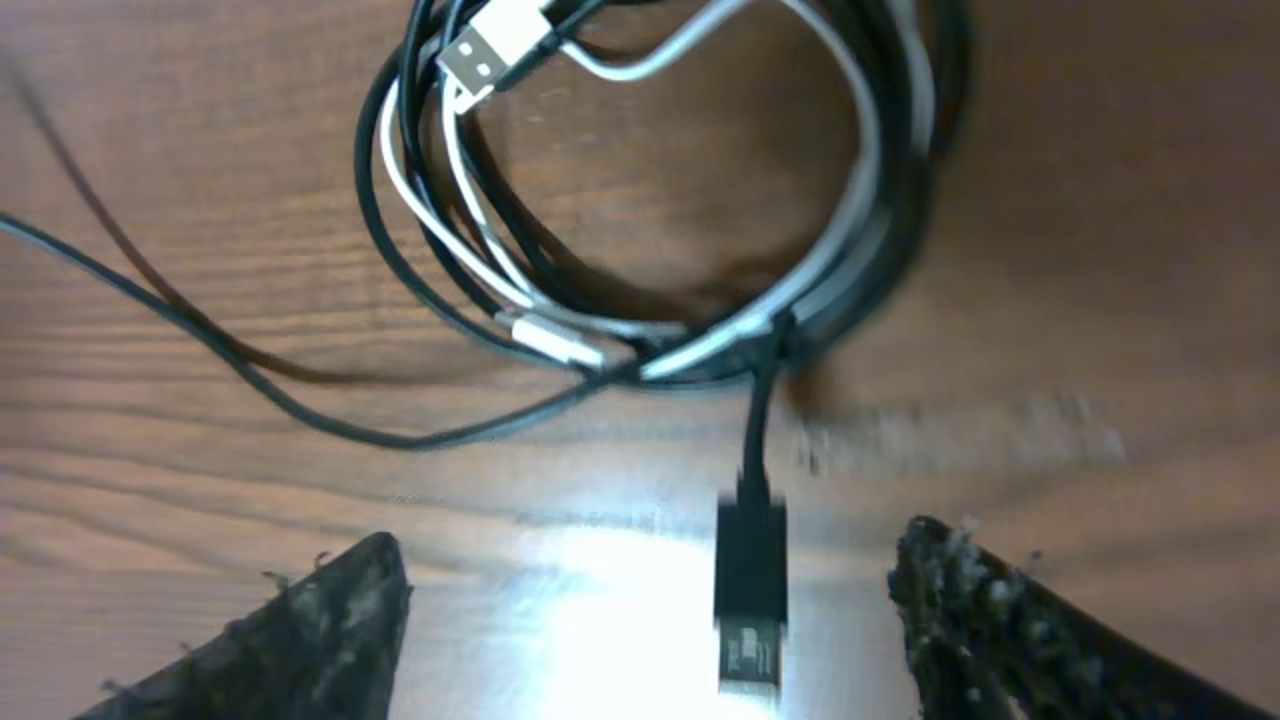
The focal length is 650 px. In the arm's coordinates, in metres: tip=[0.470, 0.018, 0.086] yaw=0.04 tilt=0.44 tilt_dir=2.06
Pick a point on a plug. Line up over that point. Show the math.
Plug: pixel (767, 607)
Where the gripper would land: (701, 467)
Error right in the picture ≈ 0.019 m
Error up in the picture ≈ -0.017 m
Picture right, in the arm's axes = (cos(yaw), sin(yaw)) = (cos(0.04), sin(0.04)) = (0.999, 0.040)
Picture up, in the arm's axes = (-sin(yaw), cos(yaw)) = (-0.040, 0.999)
Move = error right * picture right + error up * picture up = 0.019 * (0.999, 0.040) + (-0.017) * (-0.040, 0.999) = (0.020, -0.016) m
Goal = tip + move = (0.470, 0.018) + (0.020, -0.016) = (0.490, 0.002) m
Length of the move = sqrt(0.020^2 + (-0.016)^2) = 0.026 m
Lined up before the move (within 0.02 m)? 0.026 >= 0.02, so no
